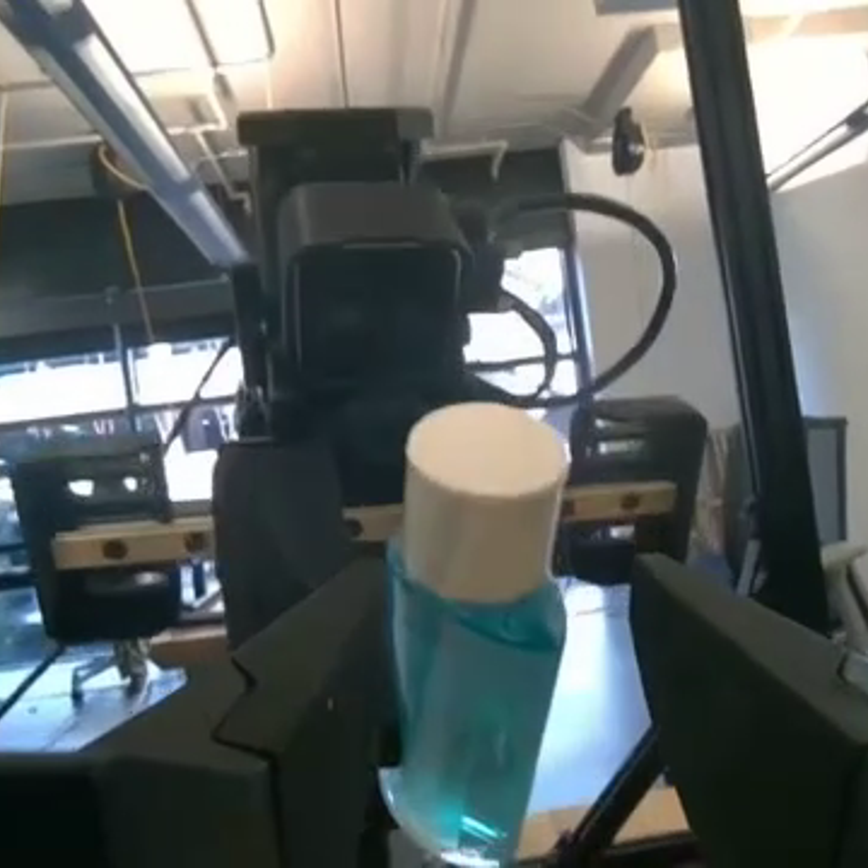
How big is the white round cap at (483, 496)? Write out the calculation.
True size ≈ 2.9 cm
Edges: (477, 602), (489, 404)
Size in the image = √((489 − 477)² + (602 − 404)²) = 198 px
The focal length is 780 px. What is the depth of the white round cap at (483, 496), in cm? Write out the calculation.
Distance = focal length × true size / size in the image = 780 × 2.9 / 198 = 11.4 cm
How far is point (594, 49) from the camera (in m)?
3.729
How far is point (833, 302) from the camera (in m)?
4.180
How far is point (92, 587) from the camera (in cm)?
19.9
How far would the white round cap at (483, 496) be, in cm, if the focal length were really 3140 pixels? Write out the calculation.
Distance = focal length × true size / size in the image = 3140 × 2.9 / 198 = 46.0 cm
